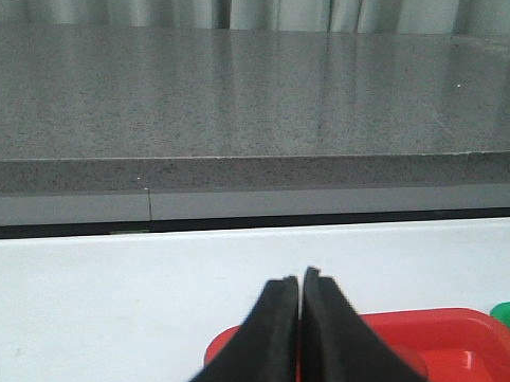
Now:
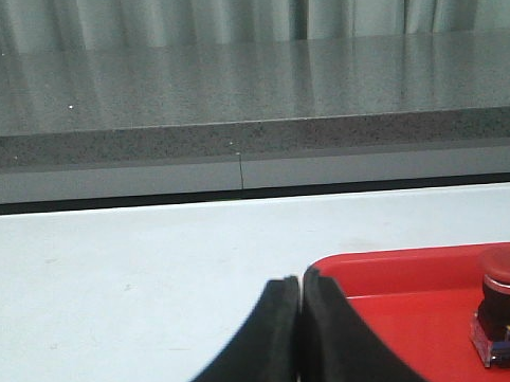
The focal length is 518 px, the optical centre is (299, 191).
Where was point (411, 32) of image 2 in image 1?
[335, 30]
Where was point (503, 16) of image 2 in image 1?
[424, 21]
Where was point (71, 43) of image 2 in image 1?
out of view
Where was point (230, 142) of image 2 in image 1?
[137, 177]
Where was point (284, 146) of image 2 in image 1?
[195, 183]
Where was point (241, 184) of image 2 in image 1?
[149, 215]
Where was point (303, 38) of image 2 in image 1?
[225, 27]
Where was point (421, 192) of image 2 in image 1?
[332, 230]
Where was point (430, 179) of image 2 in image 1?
[341, 216]
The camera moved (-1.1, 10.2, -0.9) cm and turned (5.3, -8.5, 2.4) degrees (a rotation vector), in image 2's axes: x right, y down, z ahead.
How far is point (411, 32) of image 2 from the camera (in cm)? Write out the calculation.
Match in image 1: (335, 30)
Lens distortion: small
With the camera's turn undone = (335, 30) rotated by (-5.3, 8.5, -2.4) degrees = (406, 76)
Parallax in y = 76 - 32 = 44 px
Pixels from centre = 76 - 191 = -115 px
Depth = (focal length * move down - pixels from centre * move ahead) / parallax = (518 * 10.2 - (-115) * (-0.9)) / 44 = (5283.6 - 103.5) / 44 = 5180.1 / 44 = 117.7 cm
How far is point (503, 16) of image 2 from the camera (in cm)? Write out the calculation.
Match in image 1: (424, 21)
Lens distortion: small
With the camera's turn undone = (424, 21) rotated by (-5.3, 8.5, -2.4) degrees = (498, 59)
Parallax in y = 59 - 16 = 43 px
Pixels from centre = 59 - 191 = -132 px
Depth = (focal length * move down - pixels from centre * move ahead) / parallax = (518 * 10.2 - (-132) * (-0.9)) / 43 = (5283.6 - 118.8) / 43 = 5164.8 / 43 = 120.1 cm
